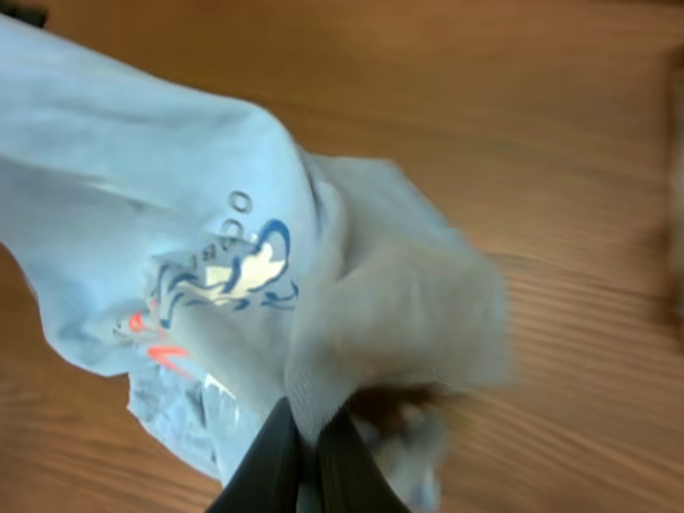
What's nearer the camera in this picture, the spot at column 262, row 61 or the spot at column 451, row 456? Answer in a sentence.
The spot at column 262, row 61 and the spot at column 451, row 456 differ in depth, and the closer of them is the spot at column 451, row 456.
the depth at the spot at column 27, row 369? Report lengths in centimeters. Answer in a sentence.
From the viewpoint of this photo, the spot at column 27, row 369 is 47.2 centimeters away.
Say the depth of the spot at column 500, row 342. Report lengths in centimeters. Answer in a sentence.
The depth of the spot at column 500, row 342 is 39.1 centimeters.
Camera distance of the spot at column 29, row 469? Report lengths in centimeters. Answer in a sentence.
Looking through the camera, the spot at column 29, row 469 is about 44.8 centimeters away.
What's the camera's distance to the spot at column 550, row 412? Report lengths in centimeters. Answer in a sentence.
The z-distance from the camera to the spot at column 550, row 412 is 37.4 centimeters.
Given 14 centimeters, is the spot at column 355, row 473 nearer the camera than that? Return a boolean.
True
